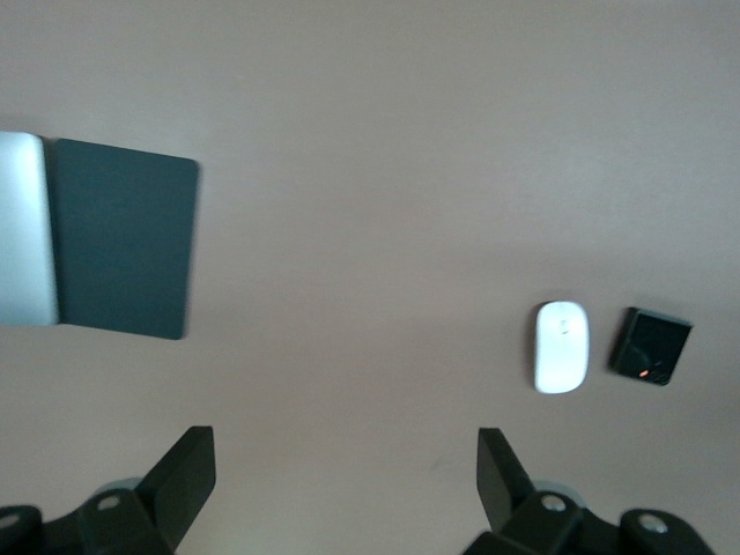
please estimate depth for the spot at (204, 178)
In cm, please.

Approximately 49.2 cm.

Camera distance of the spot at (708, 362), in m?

Approximately 0.547 m.

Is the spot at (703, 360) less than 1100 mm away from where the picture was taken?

Yes.

